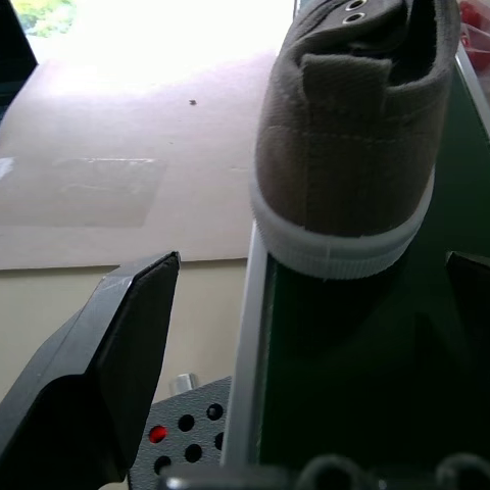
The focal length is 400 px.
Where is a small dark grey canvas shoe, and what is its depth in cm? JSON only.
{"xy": [352, 119], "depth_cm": 8.0}
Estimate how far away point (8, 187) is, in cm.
22.7
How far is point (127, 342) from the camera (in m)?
0.069
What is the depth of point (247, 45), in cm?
31.7
